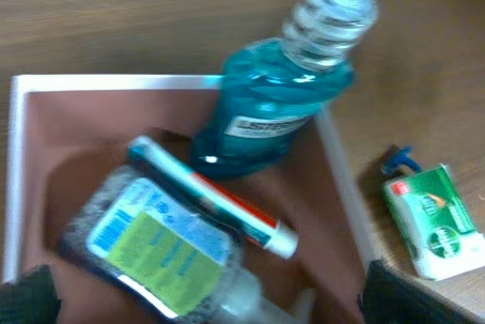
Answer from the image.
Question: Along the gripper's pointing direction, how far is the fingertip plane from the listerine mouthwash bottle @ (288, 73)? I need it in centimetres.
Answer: 11.4 centimetres along the approach axis.

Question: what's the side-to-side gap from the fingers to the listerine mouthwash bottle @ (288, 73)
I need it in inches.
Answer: That's 1.6 inches to the right.

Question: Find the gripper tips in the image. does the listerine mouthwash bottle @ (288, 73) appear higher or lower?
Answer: In the image, the listerine mouthwash bottle @ (288, 73) appears higher than the gripper tips.

